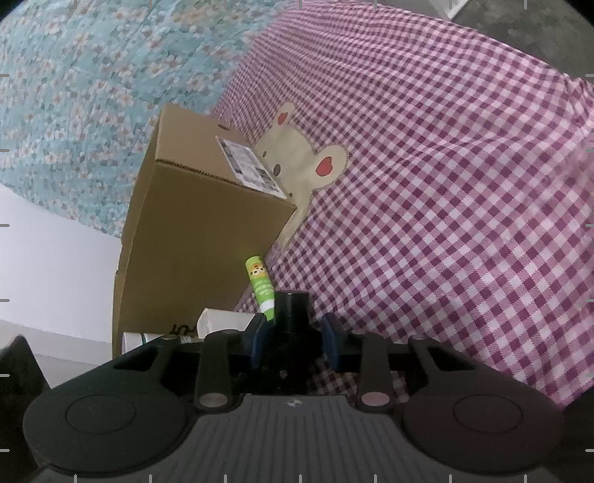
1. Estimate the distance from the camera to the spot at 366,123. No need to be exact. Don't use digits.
Six inches.
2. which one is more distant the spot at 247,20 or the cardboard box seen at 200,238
The spot at 247,20.
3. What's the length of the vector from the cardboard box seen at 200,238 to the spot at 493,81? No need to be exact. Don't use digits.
Eight inches.
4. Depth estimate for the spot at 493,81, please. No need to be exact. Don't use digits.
Four inches.
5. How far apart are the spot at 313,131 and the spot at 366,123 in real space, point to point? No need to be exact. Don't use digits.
Two inches.
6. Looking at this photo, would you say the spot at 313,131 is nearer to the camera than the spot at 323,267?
No.
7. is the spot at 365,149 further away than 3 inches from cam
Yes.
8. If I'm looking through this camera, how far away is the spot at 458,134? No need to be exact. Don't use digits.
Four inches.
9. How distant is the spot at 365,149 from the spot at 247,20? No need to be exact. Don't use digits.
Thirty-two inches.
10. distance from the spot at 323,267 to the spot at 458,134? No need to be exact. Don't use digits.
Four inches.
